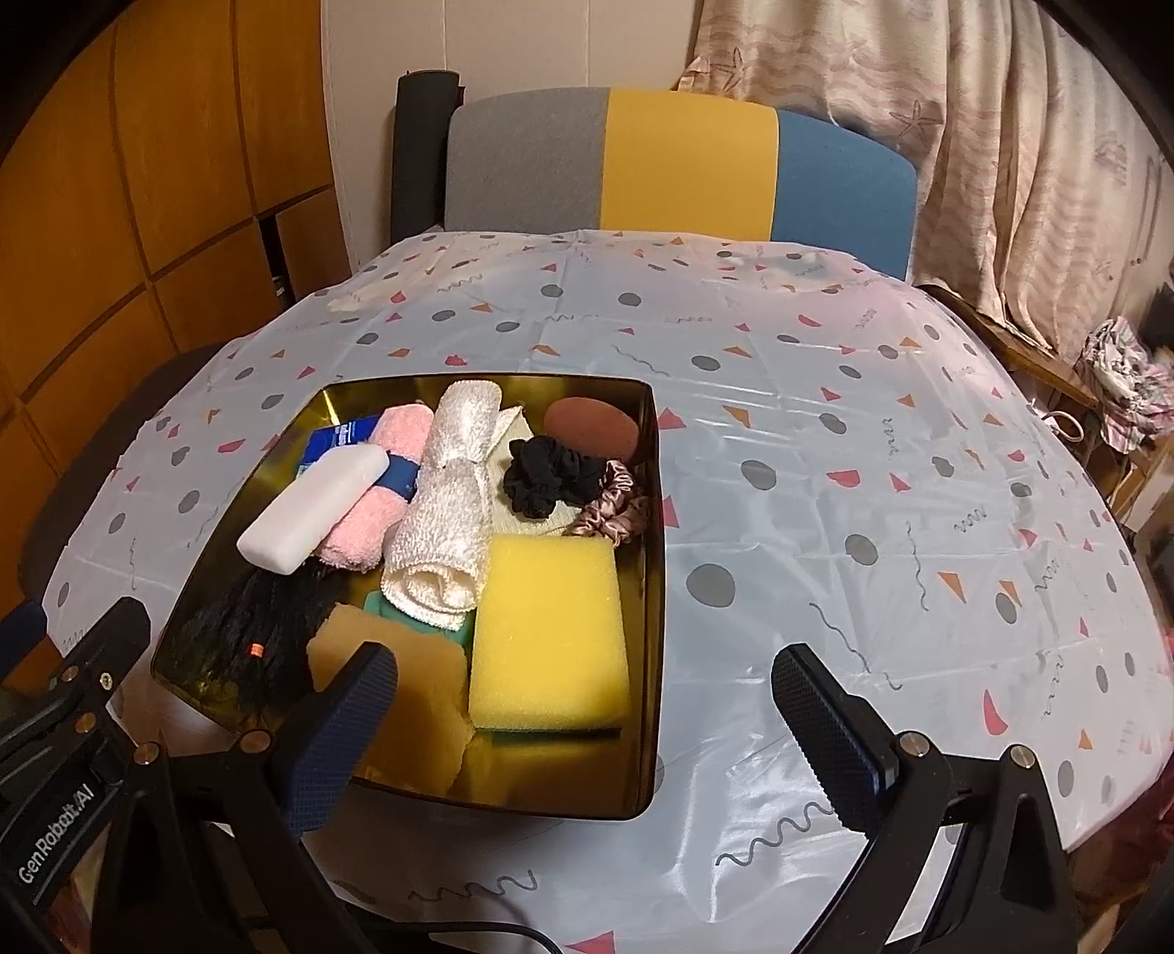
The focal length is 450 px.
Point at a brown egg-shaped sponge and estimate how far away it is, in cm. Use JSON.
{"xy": [588, 425], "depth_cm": 29.0}
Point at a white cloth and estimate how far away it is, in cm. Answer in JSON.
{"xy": [438, 555], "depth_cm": 18.3}
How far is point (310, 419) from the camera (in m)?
0.317
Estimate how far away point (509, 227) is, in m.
0.874
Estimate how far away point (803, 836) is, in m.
0.162
